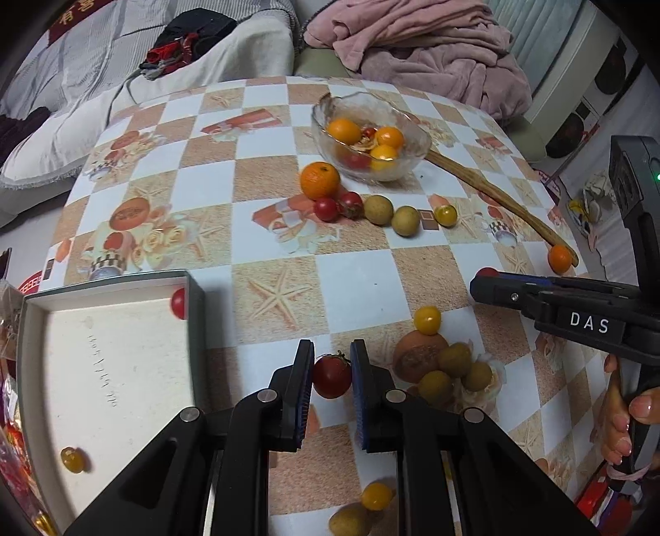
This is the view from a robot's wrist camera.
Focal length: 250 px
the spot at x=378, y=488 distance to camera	124 millimetres
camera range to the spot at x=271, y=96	295 millimetres
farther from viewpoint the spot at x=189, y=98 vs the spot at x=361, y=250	The spot at x=189, y=98
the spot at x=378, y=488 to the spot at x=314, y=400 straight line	77 millimetres
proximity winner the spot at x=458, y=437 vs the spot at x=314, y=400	The spot at x=458, y=437
